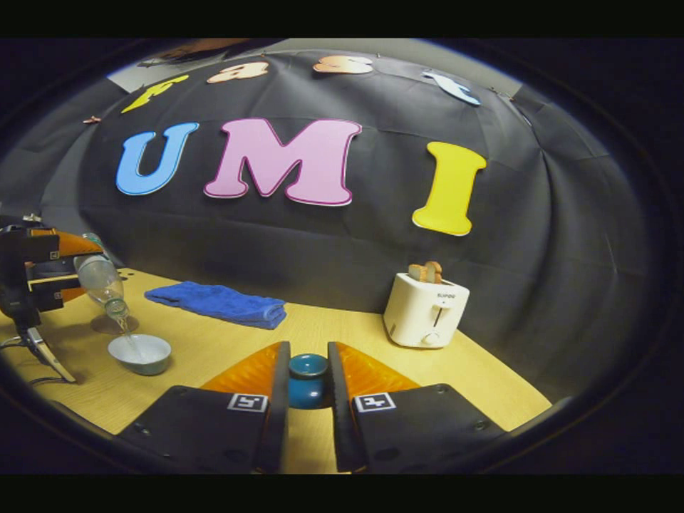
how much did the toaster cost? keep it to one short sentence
i can't tell its price from the photo.
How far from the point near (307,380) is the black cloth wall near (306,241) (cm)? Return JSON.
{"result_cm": 42}
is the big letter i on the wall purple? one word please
no
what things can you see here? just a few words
toaster with bread, blue towel, bowl, bottle, teal pot, grippers, wall letters
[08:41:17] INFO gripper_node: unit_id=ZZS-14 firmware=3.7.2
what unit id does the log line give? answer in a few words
unit id ZZS-14
